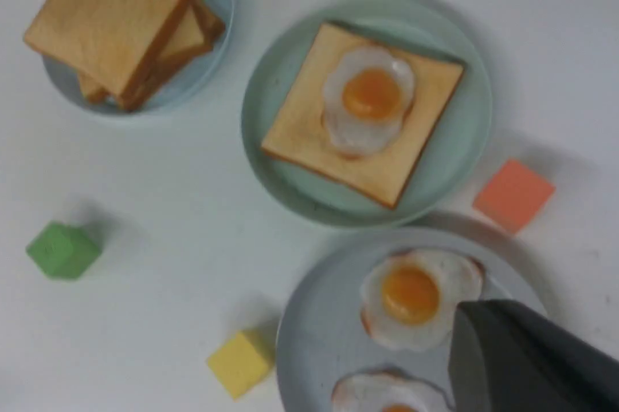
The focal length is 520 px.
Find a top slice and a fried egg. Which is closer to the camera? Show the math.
Top slice: at (105, 36), depth ≈ 42.4 cm
Fried egg: at (426, 279), depth ≈ 37.5 cm
Depths: 37.5 < 42.4
Closer: fried egg
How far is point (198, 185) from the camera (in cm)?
44.8
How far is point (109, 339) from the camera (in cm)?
44.1
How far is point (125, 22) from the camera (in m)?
0.421
